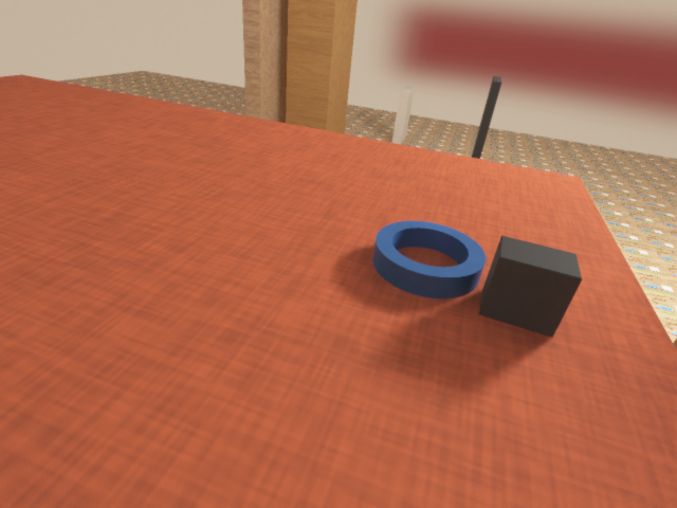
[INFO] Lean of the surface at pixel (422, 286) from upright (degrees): 0
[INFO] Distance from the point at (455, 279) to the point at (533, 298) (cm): 6.4
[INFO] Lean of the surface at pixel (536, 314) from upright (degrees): 0
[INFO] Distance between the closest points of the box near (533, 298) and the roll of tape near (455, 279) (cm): 0.6
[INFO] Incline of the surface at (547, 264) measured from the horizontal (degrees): 1
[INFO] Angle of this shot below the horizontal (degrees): 32
